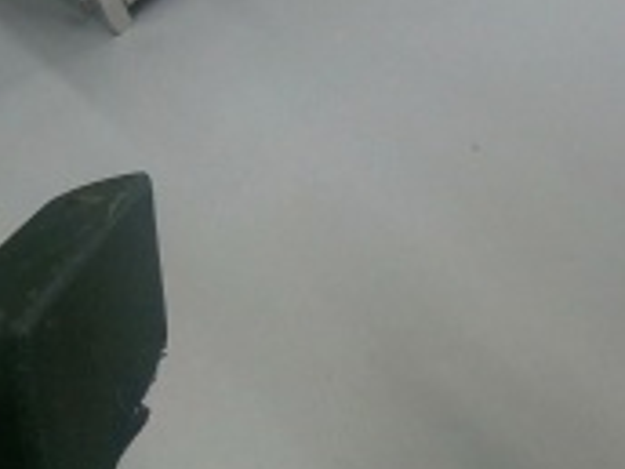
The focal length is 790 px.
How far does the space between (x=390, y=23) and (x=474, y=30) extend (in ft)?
0.080

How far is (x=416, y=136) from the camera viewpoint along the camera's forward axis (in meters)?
0.204

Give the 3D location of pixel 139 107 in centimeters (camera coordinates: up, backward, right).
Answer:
(3.6, -22.5, -4.7)

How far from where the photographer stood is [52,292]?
0.248 feet

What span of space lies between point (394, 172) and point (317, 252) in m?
0.029

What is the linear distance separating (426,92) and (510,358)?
8.0 cm

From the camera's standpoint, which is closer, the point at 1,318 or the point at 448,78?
the point at 1,318

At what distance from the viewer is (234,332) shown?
0.594ft

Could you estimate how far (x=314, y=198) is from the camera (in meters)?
0.198

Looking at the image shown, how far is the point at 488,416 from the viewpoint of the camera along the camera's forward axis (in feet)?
0.526

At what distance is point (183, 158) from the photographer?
21.2 cm

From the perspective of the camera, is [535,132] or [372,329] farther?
[535,132]

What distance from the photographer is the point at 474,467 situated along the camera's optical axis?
15.5 centimetres

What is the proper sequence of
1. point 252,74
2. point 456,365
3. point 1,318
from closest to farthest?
point 1,318, point 456,365, point 252,74

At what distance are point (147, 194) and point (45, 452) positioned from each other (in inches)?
1.41

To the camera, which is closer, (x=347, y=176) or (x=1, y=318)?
(x=1, y=318)

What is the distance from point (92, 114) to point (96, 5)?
0.118 feet

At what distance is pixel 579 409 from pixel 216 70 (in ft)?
0.446

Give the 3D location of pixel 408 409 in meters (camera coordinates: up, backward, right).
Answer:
(-0.036, -0.164, 0.020)

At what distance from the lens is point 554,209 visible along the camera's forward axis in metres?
0.185

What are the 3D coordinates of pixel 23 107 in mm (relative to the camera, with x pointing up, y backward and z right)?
(36, -232, -81)

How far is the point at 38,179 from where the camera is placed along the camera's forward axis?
216 millimetres

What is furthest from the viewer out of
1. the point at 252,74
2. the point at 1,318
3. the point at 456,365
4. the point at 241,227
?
the point at 252,74
